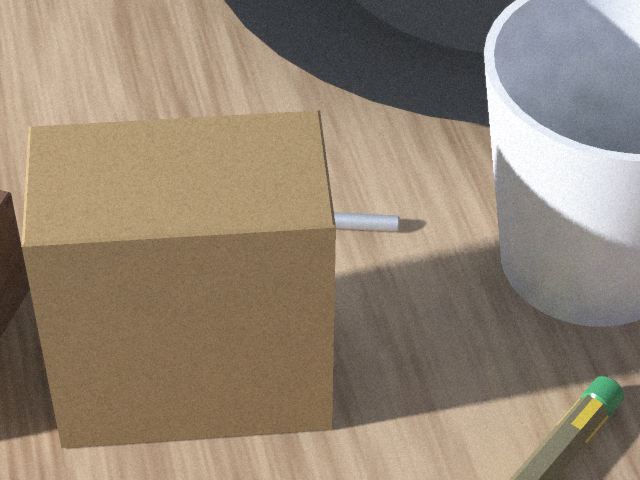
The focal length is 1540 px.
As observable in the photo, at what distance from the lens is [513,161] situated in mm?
463

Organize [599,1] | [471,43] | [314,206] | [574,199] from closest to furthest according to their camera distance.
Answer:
1. [314,206]
2. [574,199]
3. [599,1]
4. [471,43]

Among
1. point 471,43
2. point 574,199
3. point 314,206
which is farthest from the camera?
point 471,43

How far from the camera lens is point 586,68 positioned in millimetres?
509

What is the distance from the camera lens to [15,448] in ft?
1.542

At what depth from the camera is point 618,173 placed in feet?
1.437

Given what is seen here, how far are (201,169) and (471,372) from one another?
12.3 cm

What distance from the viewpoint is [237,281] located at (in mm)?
421

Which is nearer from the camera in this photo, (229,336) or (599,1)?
(229,336)

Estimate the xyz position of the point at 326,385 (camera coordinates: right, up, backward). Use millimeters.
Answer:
(2, -43, -459)

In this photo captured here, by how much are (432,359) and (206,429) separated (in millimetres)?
78

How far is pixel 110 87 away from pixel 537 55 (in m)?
0.173

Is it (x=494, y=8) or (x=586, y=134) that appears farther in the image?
(x=494, y=8)

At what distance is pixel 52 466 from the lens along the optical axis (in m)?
0.466

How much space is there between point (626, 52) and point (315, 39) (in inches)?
5.19

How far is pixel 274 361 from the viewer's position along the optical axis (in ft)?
1.470

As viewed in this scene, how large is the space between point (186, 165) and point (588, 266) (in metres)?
0.135

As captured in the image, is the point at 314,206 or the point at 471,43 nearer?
the point at 314,206

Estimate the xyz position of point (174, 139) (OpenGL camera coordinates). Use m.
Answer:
(-0.041, 0.028, -0.431)

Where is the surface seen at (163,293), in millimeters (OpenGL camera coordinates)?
(-43, -15, -422)

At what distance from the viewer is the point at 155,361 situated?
1.454 ft

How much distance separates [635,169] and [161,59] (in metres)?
0.226

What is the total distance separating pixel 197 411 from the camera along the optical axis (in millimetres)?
462
